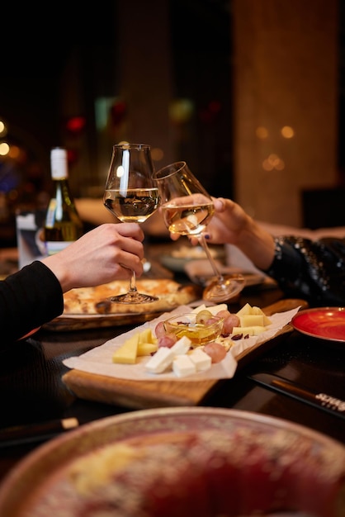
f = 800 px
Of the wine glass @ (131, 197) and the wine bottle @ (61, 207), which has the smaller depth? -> The wine glass
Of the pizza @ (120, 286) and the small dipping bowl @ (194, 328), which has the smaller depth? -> The small dipping bowl
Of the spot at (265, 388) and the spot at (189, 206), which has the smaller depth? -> The spot at (265, 388)
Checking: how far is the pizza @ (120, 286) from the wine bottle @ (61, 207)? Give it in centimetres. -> 28.8 centimeters
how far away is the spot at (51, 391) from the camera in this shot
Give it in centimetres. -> 98.3 centimeters
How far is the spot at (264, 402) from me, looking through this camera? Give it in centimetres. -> 93.5 centimeters
